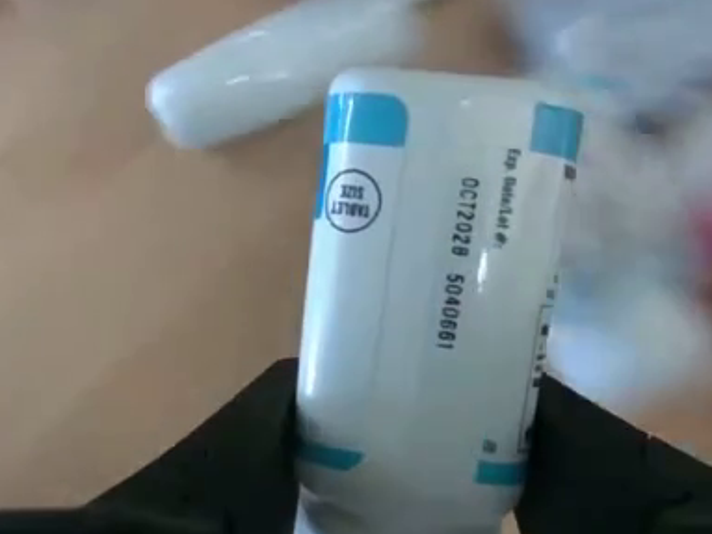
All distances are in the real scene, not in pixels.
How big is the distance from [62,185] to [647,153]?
0.602 ft

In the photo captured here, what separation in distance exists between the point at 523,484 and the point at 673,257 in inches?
4.40

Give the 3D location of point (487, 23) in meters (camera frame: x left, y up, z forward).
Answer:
(-0.042, 0.078, 0.196)

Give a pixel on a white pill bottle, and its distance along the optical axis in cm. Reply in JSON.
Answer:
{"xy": [422, 304], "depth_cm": 8.0}

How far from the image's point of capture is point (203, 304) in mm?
203

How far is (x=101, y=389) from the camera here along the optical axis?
0.205m

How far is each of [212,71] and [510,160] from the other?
0.423 ft

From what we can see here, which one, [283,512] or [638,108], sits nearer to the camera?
[283,512]

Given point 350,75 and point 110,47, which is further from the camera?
point 110,47

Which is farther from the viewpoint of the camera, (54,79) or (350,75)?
(54,79)

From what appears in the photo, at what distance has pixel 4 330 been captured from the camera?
20.5 centimetres

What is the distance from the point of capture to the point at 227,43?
0.182 m

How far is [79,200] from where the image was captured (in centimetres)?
20.2

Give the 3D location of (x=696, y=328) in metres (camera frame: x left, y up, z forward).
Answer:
(-0.110, -0.020, 0.195)

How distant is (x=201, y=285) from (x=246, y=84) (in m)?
0.067

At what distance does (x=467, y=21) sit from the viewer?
196mm

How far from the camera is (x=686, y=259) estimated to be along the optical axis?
17.4 centimetres

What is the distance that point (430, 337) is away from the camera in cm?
8.1
